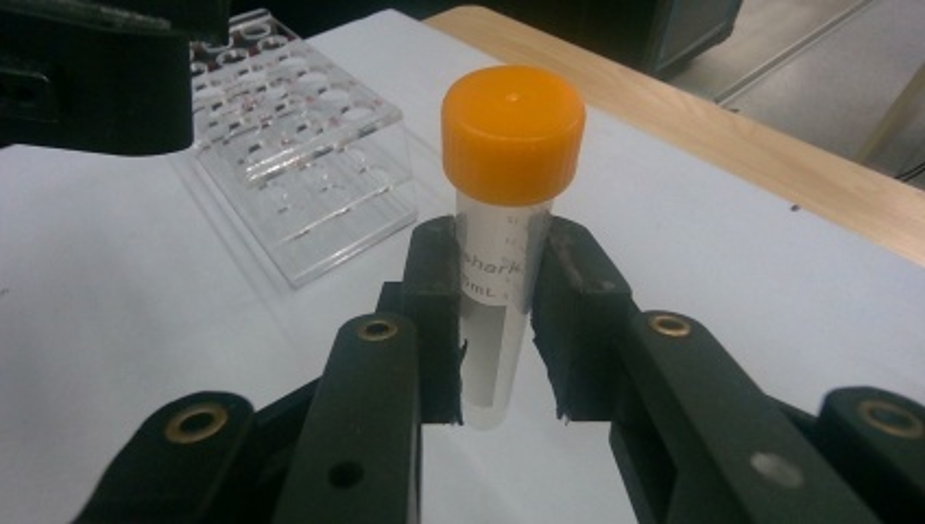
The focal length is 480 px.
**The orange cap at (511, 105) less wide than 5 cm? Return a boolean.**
true

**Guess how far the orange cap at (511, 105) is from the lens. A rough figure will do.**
6 cm

